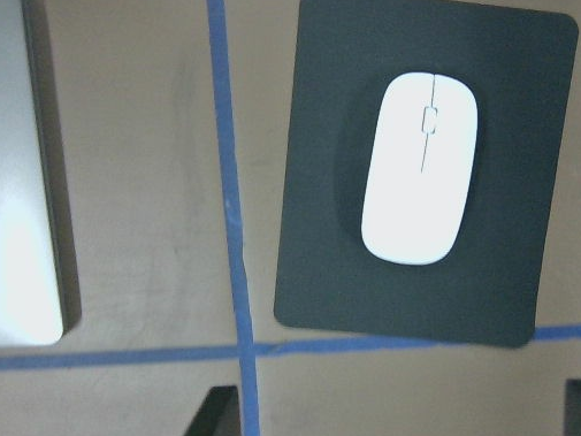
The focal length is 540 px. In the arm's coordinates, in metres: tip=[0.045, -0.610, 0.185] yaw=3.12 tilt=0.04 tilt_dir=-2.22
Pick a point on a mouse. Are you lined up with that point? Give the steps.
Mouse: pixel (422, 184)
Where the gripper would land: (372, 272)
Offset right in the picture: about 0.030 m
Offset up in the picture: about 0.055 m
Picture right, in the arm's axes = (cos(yaw), sin(yaw)) = (cos(3.12), sin(3.12)) = (-1.000, 0.022)
Picture up, in the arm's axes = (-sin(yaw), cos(yaw)) = (-0.022, -1.000)
Move = offset right * picture right + offset up * picture up = 0.030 * (-1.000, 0.022) + 0.055 * (-0.022, -1.000) = (-0.031, -0.054) m
Goal = tip + move = (0.045, -0.610) + (-0.031, -0.054) = (0.014, -0.664) m
Distance to move = sqrt((-0.031)^2 + (-0.054)^2) = 0.062 m
Lined up (within 0.02 m)? 0.062 >= 0.02, so no
